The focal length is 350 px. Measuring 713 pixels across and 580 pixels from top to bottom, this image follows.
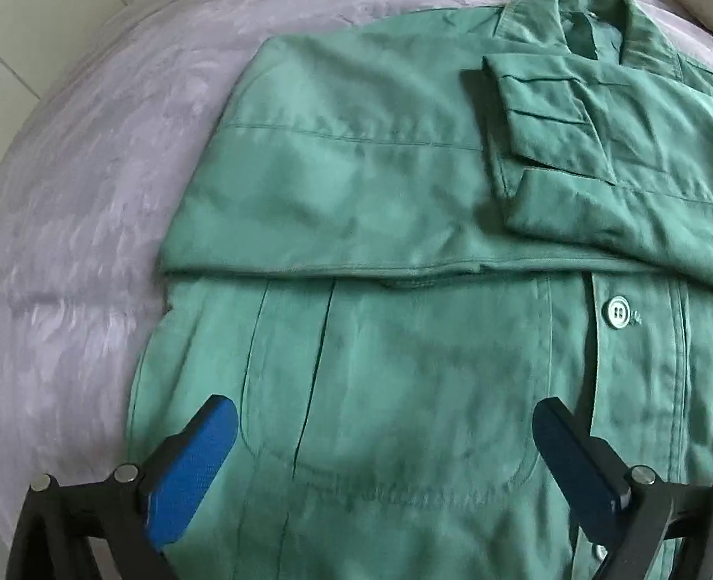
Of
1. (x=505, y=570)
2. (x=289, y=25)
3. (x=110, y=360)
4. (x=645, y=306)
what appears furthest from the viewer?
(x=289, y=25)

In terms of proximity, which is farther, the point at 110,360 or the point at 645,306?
the point at 110,360

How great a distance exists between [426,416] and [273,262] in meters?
0.11

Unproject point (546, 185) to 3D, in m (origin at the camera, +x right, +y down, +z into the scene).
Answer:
(0.095, -0.053, 0.154)

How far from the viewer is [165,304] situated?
189mm

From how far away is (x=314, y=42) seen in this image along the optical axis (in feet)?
0.80

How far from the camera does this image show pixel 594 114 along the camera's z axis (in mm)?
171

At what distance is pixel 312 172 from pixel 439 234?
0.277 ft

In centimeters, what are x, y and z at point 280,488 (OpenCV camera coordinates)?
(-3.9, 9.8, 15.2)

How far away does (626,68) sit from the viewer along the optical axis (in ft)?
0.56

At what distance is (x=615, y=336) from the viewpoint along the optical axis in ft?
0.47

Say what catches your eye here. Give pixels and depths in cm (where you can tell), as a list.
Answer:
- lilac blanket (70, 203)
- large green work jacket (379, 180): 19.6 cm
- white button (616, 313): 14.4 cm

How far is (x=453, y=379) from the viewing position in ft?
0.52

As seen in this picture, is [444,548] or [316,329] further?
[316,329]

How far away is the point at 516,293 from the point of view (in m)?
0.17

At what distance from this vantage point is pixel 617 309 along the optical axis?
0.14 meters

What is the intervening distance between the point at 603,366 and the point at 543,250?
6.8 centimetres

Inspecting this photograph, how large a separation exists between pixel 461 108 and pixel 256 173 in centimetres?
13.5
